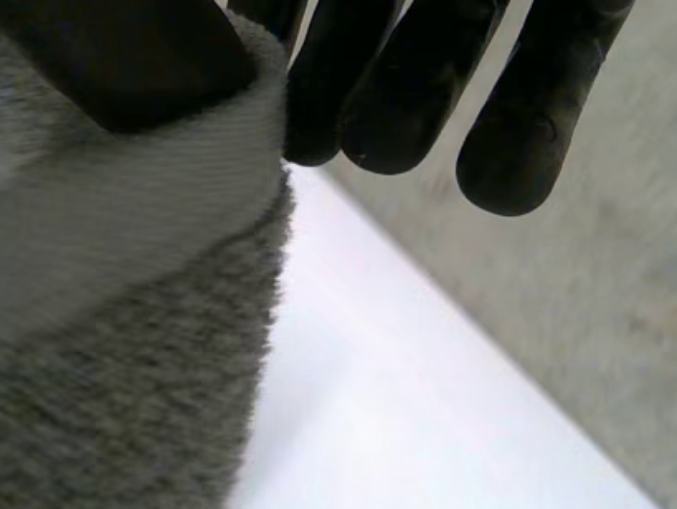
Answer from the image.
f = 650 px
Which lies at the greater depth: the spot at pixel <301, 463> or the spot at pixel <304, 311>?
The spot at pixel <304, 311> is farther.
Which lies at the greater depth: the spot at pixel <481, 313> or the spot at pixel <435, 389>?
The spot at pixel <481, 313> is farther.
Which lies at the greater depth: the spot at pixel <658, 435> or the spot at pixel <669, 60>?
The spot at pixel <658, 435> is farther.
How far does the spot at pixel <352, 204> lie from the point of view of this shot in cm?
64.2 cm or so.
